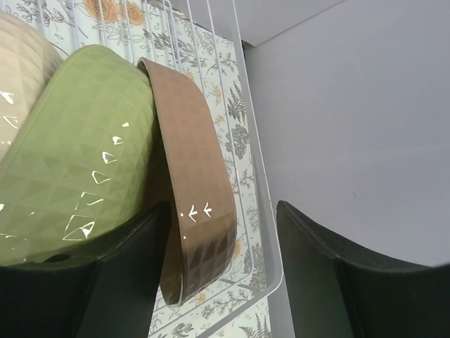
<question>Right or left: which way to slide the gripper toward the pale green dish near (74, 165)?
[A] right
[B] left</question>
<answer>[B]</answer>
